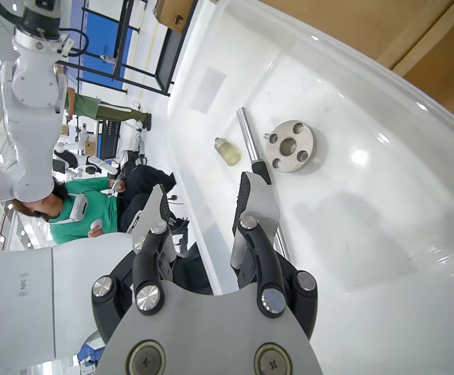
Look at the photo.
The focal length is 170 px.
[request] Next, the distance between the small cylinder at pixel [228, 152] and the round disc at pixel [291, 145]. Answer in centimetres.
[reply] About 11 cm apart.
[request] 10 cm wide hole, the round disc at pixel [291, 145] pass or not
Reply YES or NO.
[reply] YES
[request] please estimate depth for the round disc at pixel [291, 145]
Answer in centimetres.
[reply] 20 cm, roughly.
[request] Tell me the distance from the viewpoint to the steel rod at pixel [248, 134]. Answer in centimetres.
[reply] About 25 cm.
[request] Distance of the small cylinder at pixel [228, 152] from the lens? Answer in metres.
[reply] 0.27 m, roughly.
